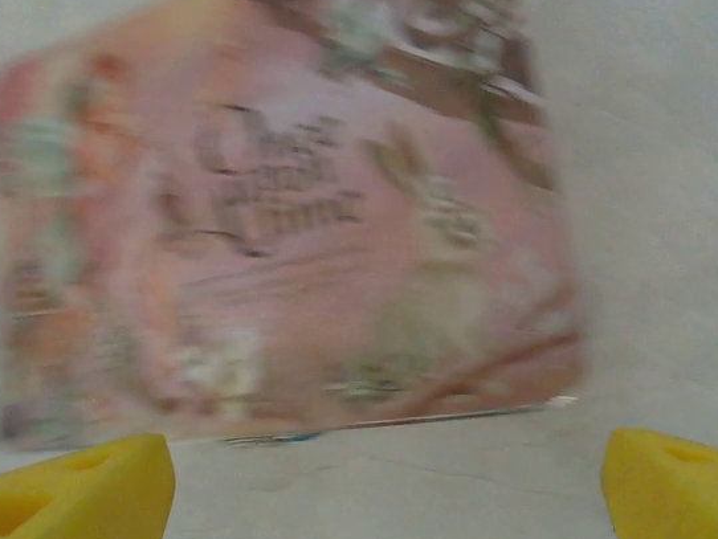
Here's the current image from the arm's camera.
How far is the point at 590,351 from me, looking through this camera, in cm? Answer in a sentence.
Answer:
The camera is separated from the point at 590,351 by 22.3 centimeters.
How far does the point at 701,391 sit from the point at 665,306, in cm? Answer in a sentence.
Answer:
A straight line from the point at 665,306 to the point at 701,391 would be 3.6 centimeters long.
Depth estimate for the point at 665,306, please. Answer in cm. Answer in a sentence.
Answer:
The point at 665,306 has a depth from the camera of 21.3 centimeters.
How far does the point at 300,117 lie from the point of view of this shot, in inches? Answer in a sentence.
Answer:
From the viewpoint of this photo, the point at 300,117 is 7.3 inches away.
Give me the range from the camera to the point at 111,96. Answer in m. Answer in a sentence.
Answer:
In camera coordinates, the point at 111,96 has a depth of 0.219 meters.
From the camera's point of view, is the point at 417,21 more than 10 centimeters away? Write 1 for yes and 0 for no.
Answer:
1
